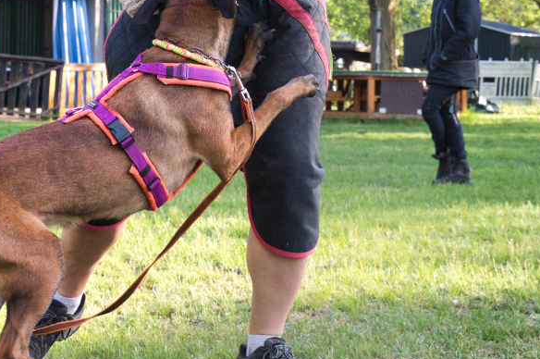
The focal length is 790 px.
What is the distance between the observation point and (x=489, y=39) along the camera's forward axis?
1409 inches

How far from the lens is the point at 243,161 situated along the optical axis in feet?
9.08

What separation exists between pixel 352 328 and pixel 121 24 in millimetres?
1760

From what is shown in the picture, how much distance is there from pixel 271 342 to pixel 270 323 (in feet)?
0.26

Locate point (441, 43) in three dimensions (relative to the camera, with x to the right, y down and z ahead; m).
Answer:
(1.81, -1.45, 8.49)

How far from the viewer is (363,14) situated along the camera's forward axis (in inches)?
2215

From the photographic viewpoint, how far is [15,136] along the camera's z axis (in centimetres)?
258

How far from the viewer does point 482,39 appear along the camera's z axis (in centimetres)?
3596

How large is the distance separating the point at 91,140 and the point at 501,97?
26435mm

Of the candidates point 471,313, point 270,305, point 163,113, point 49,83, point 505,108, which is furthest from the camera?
point 505,108

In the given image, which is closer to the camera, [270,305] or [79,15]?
[270,305]

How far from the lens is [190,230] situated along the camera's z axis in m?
5.54

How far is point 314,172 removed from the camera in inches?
119

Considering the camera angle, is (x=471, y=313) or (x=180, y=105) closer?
(x=180, y=105)

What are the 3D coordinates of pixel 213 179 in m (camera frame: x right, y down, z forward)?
(-0.61, 0.00, 8.35)

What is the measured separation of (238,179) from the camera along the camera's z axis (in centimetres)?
841

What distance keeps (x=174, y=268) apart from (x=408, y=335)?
5.17 ft

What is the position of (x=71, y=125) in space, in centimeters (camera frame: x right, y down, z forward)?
(-65, -18, 253)

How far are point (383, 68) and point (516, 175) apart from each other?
534 inches

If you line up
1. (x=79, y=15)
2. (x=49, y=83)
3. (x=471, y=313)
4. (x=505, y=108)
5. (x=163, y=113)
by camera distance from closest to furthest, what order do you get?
(x=163, y=113)
(x=471, y=313)
(x=49, y=83)
(x=79, y=15)
(x=505, y=108)

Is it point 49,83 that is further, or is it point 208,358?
point 49,83

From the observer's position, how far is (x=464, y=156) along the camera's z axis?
332 inches

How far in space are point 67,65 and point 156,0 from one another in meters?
14.3
